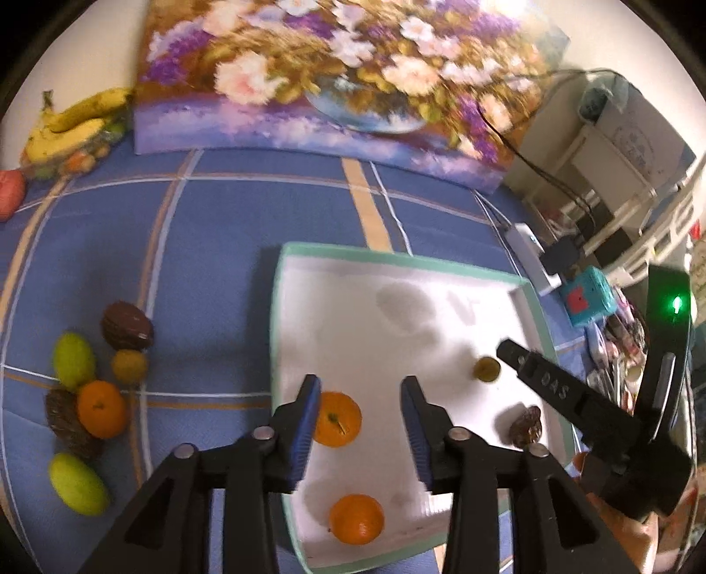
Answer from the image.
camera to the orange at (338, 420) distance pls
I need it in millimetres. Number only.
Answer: 150
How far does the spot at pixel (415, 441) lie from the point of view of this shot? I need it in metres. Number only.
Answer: 0.084
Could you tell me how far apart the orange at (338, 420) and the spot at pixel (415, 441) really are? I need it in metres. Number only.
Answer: 0.076
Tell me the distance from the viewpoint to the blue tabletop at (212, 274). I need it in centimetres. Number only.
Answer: 19.4
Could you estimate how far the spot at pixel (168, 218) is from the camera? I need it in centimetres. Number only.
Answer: 20.0
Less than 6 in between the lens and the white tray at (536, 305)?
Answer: No.
